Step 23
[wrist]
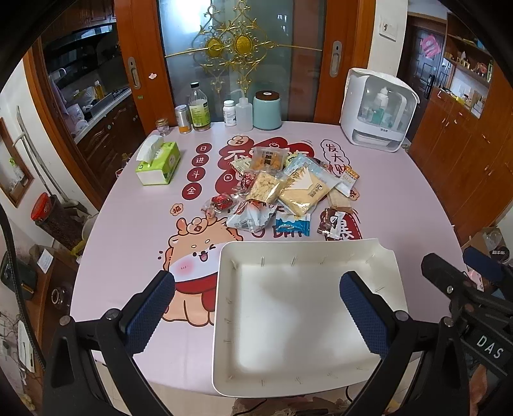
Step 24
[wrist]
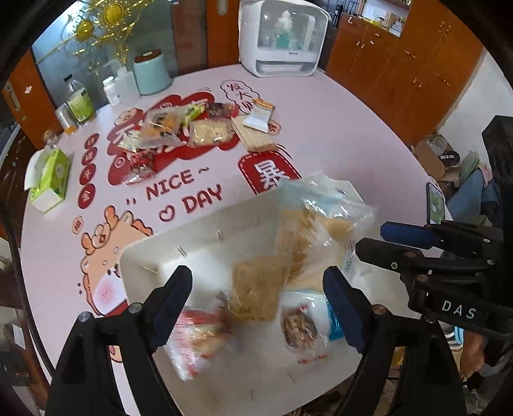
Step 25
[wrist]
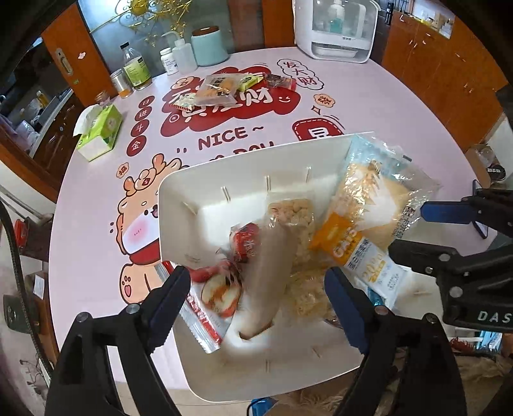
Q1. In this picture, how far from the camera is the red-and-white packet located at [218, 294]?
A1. 6.7 in

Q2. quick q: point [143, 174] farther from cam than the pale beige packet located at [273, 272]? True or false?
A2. true

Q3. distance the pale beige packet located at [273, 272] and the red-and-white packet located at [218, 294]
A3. 2.2 in

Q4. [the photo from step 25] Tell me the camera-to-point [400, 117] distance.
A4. 13.8 in

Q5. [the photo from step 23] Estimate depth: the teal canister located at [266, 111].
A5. 24.7 in

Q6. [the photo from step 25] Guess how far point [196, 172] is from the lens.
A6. 8.6 in

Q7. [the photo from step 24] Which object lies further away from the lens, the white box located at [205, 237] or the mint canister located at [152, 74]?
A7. the mint canister

